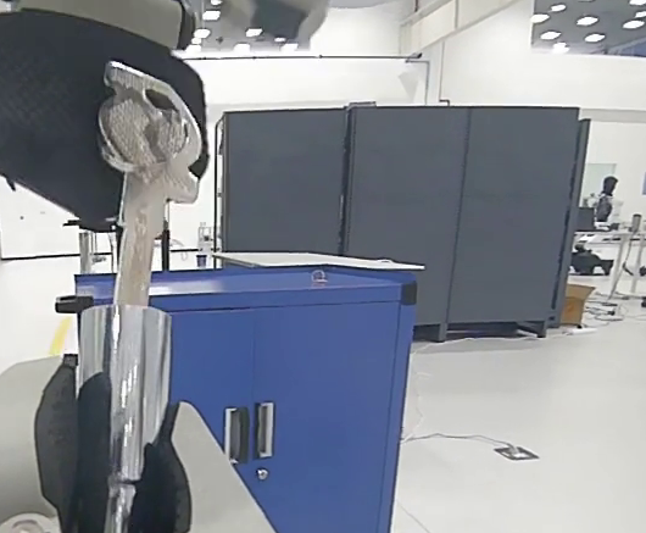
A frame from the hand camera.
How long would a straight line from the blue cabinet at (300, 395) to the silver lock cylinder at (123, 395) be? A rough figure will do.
About 106 centimeters
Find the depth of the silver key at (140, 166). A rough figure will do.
About 12 centimeters
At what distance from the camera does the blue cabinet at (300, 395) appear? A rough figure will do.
About 114 centimeters
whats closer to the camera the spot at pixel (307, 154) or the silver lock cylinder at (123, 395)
The silver lock cylinder at (123, 395)
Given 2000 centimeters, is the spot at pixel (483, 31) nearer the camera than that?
Yes
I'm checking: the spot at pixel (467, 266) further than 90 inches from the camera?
Yes
